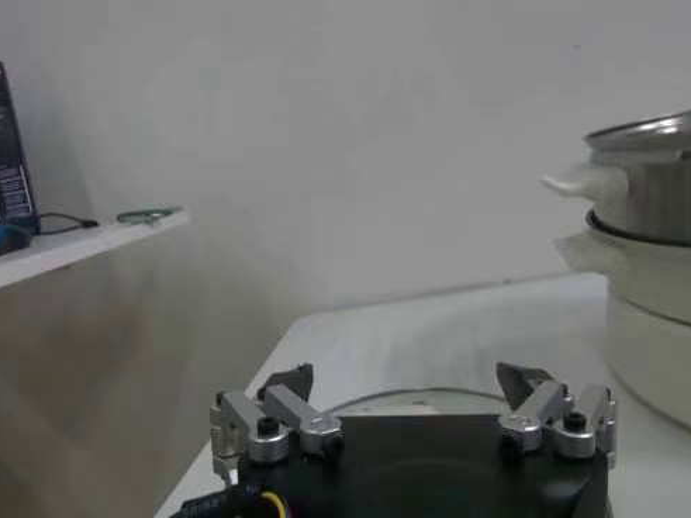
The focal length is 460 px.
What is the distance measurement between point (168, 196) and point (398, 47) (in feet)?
1.44

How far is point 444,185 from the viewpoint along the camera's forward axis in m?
0.70

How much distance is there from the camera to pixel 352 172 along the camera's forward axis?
2.362ft

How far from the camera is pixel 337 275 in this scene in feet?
2.51

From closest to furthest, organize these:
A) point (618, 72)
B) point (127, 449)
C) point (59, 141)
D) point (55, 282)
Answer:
point (618, 72) < point (59, 141) < point (55, 282) < point (127, 449)

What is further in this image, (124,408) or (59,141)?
(124,408)

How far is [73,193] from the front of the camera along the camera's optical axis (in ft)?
2.71

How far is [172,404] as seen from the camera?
0.89m

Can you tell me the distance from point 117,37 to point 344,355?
0.60m

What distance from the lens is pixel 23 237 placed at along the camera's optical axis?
1.766 ft

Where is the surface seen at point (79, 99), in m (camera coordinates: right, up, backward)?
(-0.428, 0.258, -0.782)

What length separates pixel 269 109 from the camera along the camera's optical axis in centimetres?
72.2

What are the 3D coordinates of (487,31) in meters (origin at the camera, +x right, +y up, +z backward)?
(0.199, 0.317, -0.631)

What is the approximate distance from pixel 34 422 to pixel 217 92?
758mm

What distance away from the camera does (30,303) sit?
0.90 metres

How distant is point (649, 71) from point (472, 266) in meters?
0.37

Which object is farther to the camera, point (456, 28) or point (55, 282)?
point (55, 282)

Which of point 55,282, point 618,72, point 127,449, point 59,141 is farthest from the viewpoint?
point 127,449

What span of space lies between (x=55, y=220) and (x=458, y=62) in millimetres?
711

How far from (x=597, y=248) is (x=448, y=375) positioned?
0.679 ft

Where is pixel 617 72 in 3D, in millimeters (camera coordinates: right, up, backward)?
(376, 258, -608)

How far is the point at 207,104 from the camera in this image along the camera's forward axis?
74.0cm
